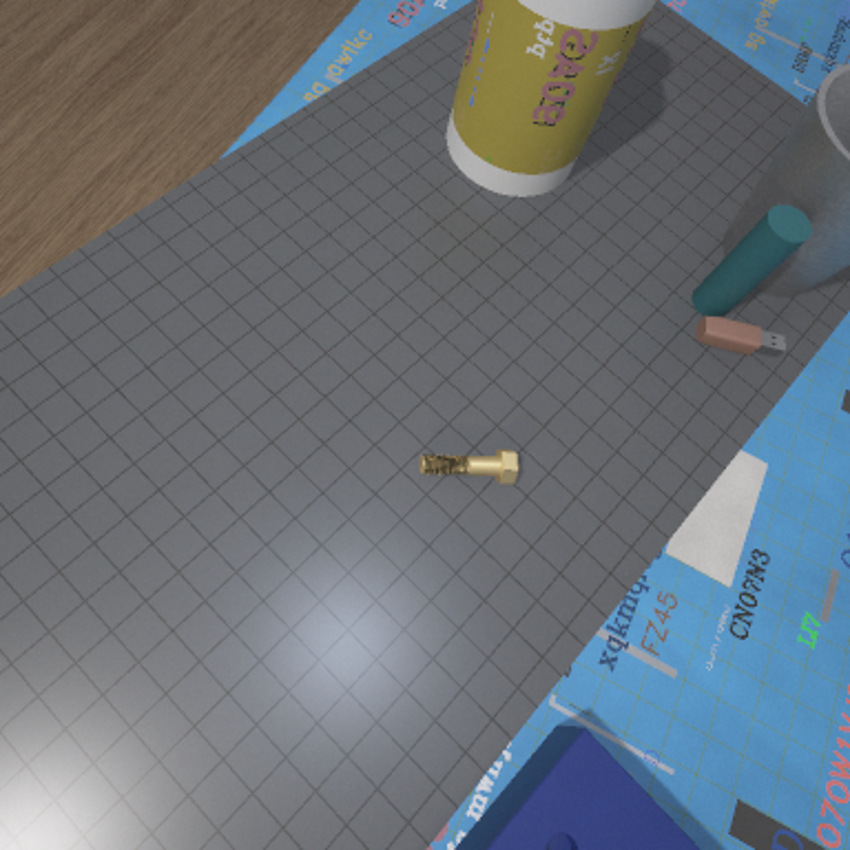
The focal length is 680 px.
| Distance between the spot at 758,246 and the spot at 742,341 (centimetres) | 4.6 centimeters |
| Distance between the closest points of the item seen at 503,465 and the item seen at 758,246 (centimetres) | 12.3 centimeters |
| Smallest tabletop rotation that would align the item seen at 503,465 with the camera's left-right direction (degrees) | 2 degrees |
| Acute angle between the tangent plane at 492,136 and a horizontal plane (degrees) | 90 degrees |
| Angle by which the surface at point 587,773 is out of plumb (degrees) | 90 degrees |
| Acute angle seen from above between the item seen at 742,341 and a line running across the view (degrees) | 10 degrees |
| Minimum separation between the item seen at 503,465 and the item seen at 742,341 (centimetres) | 10.9 centimeters |
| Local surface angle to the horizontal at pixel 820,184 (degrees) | 83 degrees |
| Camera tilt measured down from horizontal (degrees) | 66 degrees |
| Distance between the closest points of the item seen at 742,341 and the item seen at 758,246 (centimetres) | 0.5 centimeters |
